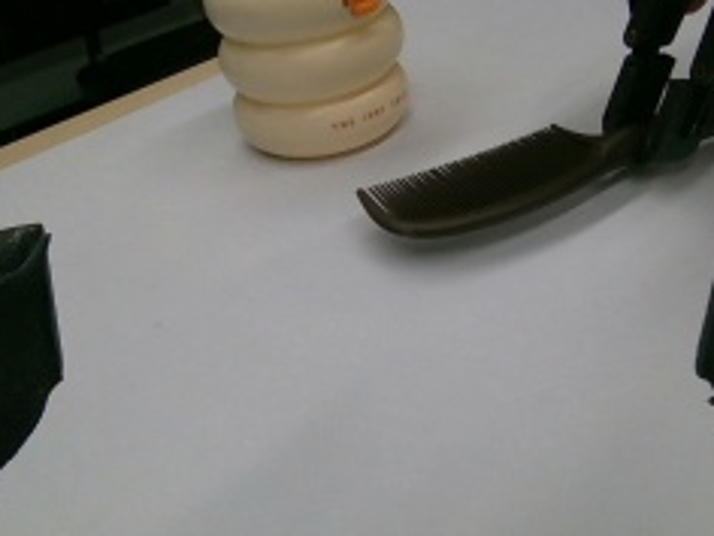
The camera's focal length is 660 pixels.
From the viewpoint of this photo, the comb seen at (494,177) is 28.7 cm away.
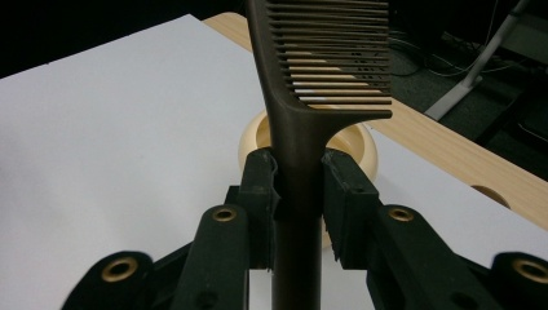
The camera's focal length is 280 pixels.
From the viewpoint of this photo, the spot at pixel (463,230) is 26.2 cm away.
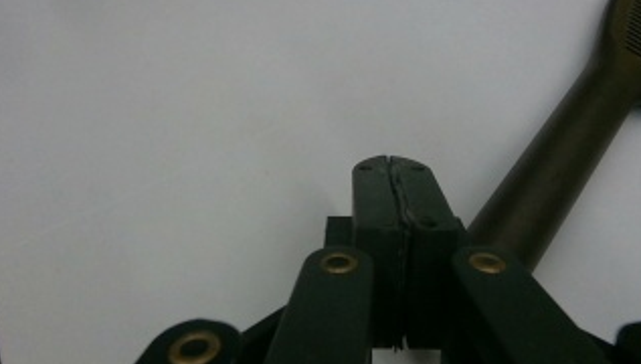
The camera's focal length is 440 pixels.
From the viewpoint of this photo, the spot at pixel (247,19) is 16.8 cm away.
